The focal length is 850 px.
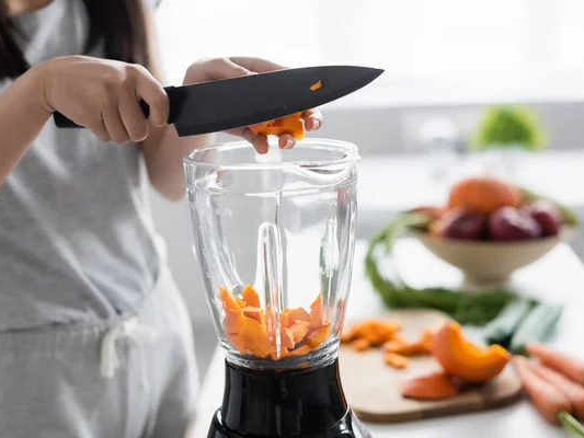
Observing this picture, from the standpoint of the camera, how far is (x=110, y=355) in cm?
90

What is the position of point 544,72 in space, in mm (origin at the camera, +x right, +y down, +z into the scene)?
(763, -443, 2582)

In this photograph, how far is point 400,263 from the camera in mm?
1422

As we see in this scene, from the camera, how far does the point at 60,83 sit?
0.61 m

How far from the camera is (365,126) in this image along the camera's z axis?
239cm

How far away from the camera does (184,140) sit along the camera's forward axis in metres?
0.95

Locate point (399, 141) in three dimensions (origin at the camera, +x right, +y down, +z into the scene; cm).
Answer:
(30, -22, 241)

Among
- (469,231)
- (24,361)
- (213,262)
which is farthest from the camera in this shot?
(469,231)

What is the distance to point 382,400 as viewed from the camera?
34.8 inches

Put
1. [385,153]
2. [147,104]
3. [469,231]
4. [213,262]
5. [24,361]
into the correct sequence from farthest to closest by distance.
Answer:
[385,153], [469,231], [24,361], [213,262], [147,104]

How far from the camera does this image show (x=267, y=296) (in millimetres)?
665

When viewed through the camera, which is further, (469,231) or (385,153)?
(385,153)

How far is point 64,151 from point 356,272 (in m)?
0.58

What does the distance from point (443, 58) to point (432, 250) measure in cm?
139

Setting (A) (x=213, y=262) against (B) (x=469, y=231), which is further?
(B) (x=469, y=231)

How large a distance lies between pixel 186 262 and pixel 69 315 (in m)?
1.38

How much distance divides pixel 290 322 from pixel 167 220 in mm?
1621

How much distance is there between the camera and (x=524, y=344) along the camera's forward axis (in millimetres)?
1004

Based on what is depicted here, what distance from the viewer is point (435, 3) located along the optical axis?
246 cm

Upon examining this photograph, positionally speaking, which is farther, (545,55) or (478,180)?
(545,55)

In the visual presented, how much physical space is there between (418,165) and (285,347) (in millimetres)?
1647

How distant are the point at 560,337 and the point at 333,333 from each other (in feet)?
1.60

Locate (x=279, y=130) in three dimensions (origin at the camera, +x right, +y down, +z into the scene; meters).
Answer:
(-0.01, -0.07, 0.65)
